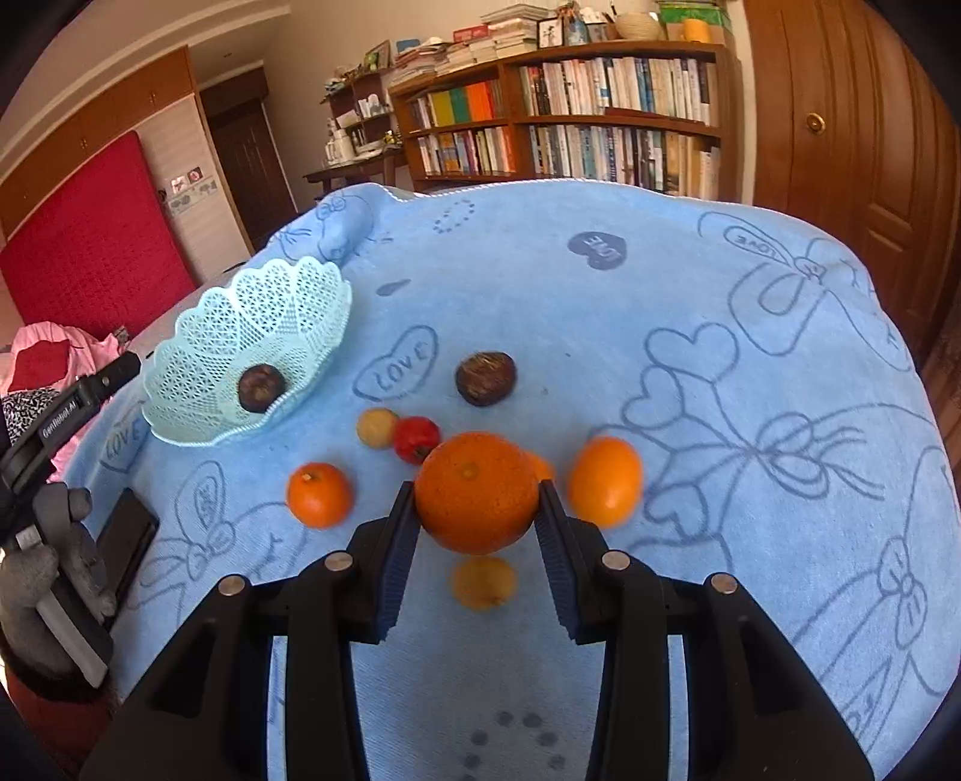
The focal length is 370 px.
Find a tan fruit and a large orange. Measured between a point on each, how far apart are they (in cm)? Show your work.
Tan fruit: at (375, 424), depth ≈ 22.0 cm
Large orange: at (475, 486), depth ≈ 10.1 cm
Gap in the image plane ≈ 6.2 cm
Depth gap = 22.0 - 10.1 = 11.9 cm
Distance = √(gap in the image plane² + depth gap²) = √(6.2² + 11.9²) = 13.4 cm
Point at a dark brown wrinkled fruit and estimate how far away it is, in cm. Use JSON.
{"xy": [262, 383], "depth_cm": 25.7}
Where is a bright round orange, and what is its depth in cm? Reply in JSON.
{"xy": [605, 481], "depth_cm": 15.6}
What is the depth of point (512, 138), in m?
1.200
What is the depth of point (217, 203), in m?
2.486
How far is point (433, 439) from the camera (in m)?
0.211
